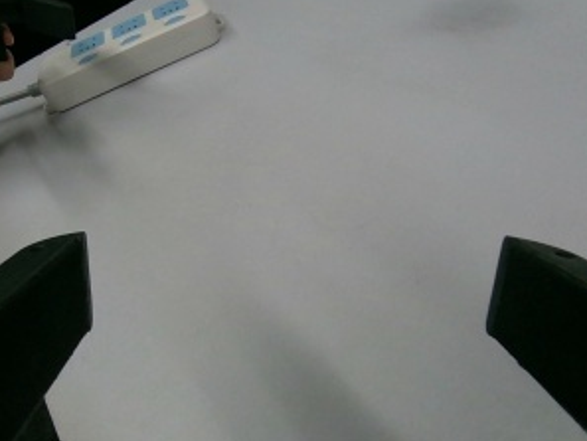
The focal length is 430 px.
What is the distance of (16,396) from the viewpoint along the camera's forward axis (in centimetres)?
6.5

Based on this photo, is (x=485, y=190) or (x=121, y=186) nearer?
(x=485, y=190)

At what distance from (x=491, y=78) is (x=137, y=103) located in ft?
0.81

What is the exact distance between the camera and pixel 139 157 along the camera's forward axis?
0.28 metres

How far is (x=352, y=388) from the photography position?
0.16 m

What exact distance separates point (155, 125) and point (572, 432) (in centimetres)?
28.1

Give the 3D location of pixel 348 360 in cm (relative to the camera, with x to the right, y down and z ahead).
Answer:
(2.0, 5.3, 16.6)

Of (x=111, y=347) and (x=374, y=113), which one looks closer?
(x=111, y=347)

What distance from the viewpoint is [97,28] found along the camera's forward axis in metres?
0.45

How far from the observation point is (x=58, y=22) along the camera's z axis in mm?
288

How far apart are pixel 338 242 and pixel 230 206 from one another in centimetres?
6.6

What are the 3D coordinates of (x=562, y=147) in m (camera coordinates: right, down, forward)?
(0.119, -0.033, 0.204)

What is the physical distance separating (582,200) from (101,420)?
0.22 meters

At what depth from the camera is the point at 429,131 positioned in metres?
0.23

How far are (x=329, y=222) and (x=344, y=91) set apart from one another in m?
0.10

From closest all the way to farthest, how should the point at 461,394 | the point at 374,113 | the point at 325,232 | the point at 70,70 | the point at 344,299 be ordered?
the point at 461,394, the point at 344,299, the point at 325,232, the point at 374,113, the point at 70,70

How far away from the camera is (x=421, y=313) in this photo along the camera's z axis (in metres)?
0.17

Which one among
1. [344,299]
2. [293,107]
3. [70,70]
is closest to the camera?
[344,299]

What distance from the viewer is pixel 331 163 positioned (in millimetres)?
234

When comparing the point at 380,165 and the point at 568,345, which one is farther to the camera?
the point at 380,165

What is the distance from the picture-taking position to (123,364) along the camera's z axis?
0.19 m

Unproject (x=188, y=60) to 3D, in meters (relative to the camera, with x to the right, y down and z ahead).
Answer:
(-0.089, -0.136, 0.355)

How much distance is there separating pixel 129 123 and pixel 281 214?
16.9cm
